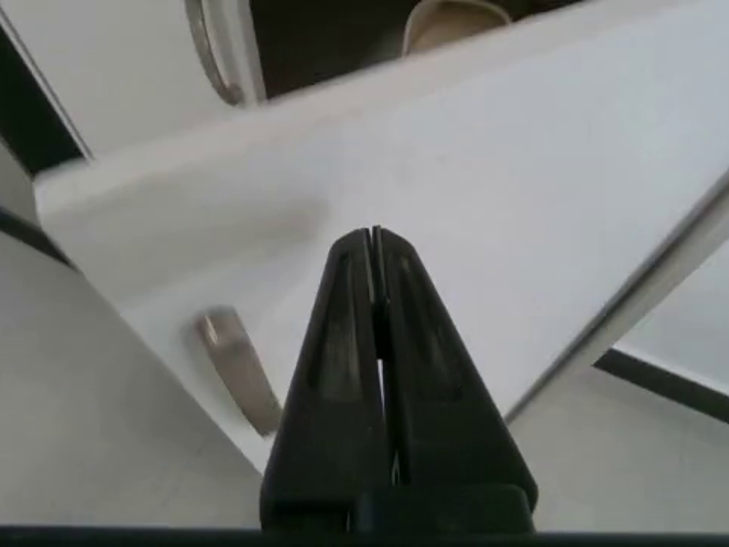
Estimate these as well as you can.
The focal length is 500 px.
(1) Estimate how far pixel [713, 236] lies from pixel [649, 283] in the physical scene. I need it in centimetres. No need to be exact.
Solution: 5 cm
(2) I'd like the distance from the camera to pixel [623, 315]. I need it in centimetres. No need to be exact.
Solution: 33 cm
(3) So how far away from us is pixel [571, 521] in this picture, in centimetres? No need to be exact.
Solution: 79 cm
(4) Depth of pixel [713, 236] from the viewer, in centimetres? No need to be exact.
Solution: 25 cm
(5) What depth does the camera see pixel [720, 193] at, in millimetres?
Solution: 239 mm
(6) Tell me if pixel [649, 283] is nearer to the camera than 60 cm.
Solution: yes
